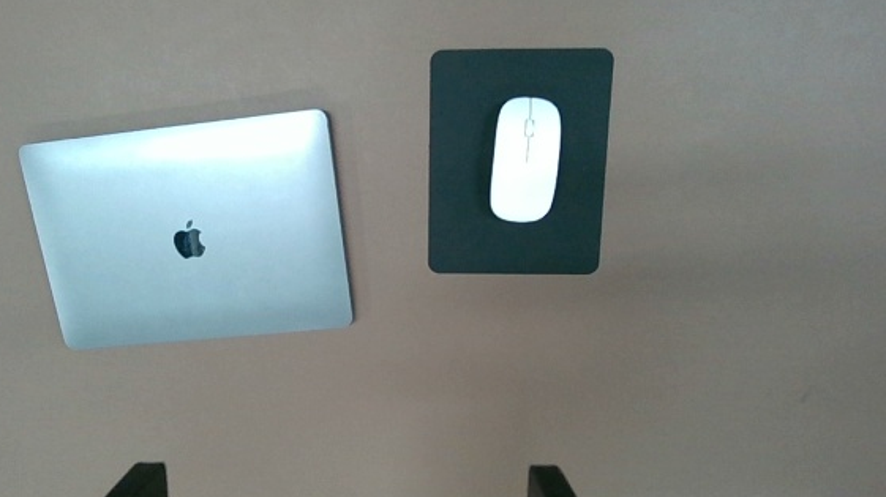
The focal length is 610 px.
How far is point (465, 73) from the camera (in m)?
0.558
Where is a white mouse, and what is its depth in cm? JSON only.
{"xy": [526, 152], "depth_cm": 54.8}
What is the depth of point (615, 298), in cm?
59.9
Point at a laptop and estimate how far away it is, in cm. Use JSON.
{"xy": [188, 231], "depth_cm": 59.9}
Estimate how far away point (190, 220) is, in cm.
59.7
